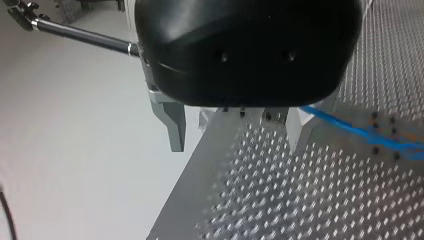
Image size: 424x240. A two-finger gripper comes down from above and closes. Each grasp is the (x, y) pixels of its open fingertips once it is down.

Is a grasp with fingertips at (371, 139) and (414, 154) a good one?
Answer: Yes

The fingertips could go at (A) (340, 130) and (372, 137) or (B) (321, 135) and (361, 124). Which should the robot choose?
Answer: B

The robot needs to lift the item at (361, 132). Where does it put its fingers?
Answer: [[351, 121], [356, 144]]

